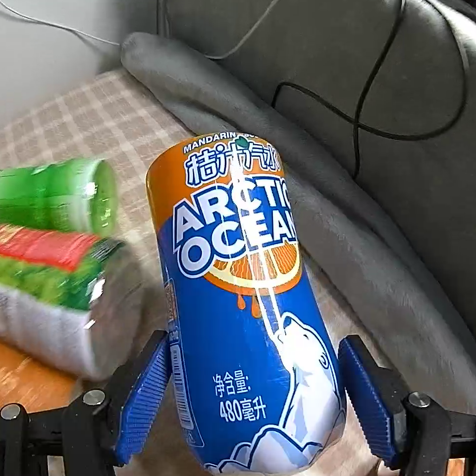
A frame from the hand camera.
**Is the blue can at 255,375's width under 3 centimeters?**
nope

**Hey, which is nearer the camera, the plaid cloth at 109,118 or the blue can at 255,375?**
blue can

